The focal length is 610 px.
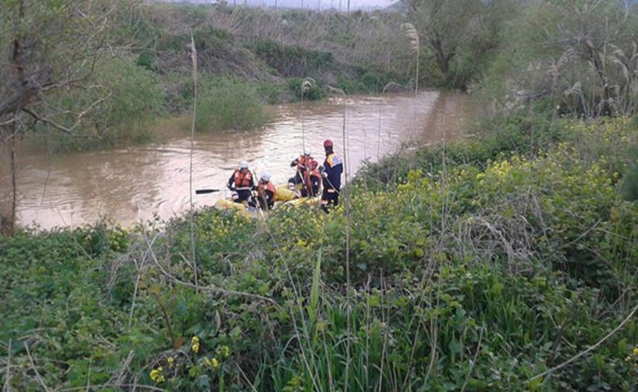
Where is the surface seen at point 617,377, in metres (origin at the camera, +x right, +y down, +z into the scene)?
(1.48, 0.90, 3.04)

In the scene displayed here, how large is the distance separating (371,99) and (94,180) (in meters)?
19.3

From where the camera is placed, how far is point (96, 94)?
10.7 meters

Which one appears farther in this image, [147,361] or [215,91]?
[215,91]

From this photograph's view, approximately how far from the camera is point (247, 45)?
35031 mm

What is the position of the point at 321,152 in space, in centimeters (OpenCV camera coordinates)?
(6, -130, 1825)

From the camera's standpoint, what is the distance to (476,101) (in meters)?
20.0

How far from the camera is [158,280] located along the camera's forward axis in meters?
4.18

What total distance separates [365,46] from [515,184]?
3465 centimetres

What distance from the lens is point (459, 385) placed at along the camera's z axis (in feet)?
9.38

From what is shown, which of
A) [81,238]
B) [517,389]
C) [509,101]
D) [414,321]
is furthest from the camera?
[509,101]

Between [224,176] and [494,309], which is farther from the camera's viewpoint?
[224,176]

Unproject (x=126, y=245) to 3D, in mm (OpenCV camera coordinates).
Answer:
(-2405, 615, 7621)

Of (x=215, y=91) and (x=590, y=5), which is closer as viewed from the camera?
(x=590, y=5)

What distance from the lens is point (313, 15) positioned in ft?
145

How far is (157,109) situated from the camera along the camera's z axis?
19359 mm

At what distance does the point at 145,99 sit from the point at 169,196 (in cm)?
587

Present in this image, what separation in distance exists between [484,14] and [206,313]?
111 ft

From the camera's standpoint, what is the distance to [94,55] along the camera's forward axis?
8.85 metres

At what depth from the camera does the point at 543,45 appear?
1708 cm

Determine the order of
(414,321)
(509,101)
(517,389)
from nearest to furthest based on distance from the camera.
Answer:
(517,389), (414,321), (509,101)

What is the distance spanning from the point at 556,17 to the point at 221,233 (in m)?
14.5

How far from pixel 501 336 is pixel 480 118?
1455cm
